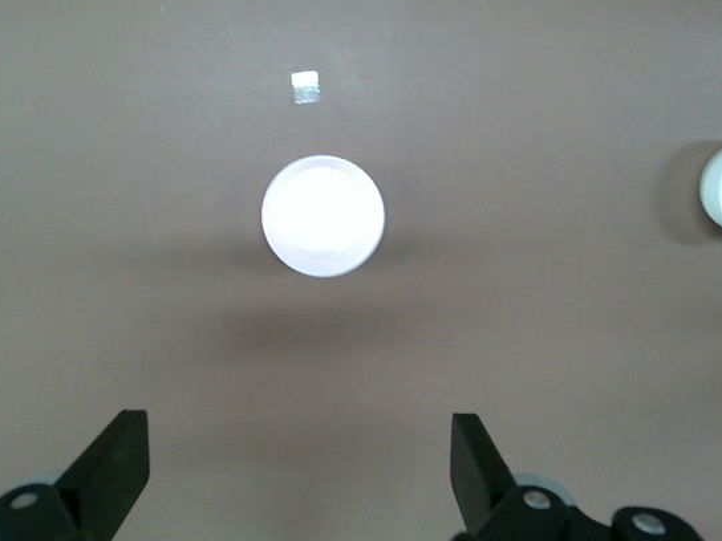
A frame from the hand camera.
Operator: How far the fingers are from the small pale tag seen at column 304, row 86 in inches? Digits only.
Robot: 16.5
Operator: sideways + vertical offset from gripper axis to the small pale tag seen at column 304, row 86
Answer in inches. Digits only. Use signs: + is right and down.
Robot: -0.8, -6.9
